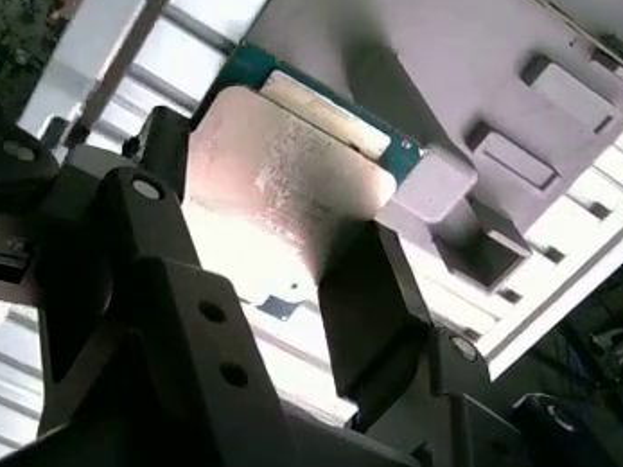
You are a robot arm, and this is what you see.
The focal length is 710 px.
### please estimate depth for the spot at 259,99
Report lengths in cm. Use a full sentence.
Looking through the camera, the spot at 259,99 is about 13.6cm away.

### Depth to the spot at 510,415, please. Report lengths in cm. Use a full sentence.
Seen from the camera, the spot at 510,415 lies at a depth of 11.7cm.

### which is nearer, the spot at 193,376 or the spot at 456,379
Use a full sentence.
Weighing the spot at 193,376 against the spot at 456,379 for camera distance, the nearer is the spot at 193,376.

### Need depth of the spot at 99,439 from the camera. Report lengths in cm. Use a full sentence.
The picture puts the spot at 99,439 at a depth of 7.1cm.

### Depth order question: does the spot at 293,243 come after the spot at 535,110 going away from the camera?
No.

